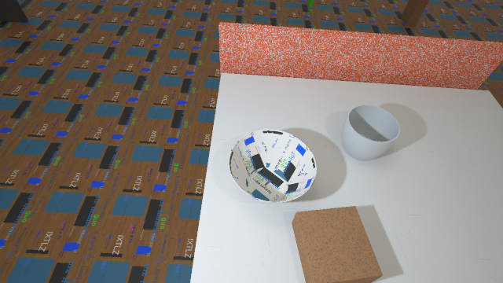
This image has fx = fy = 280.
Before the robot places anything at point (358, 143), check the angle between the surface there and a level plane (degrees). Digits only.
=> 88
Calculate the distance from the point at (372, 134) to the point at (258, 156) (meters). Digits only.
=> 0.366
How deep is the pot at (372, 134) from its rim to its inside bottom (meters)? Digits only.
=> 0.103
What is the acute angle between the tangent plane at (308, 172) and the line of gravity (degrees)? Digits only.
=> 25
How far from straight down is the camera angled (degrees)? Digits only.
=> 39
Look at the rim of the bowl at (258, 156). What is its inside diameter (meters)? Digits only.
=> 0.204
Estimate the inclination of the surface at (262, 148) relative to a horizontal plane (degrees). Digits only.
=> 63
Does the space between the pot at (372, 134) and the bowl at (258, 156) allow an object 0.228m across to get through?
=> no
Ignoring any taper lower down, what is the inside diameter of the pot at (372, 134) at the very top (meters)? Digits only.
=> 0.132
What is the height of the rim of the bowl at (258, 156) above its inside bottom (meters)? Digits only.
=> 0.100
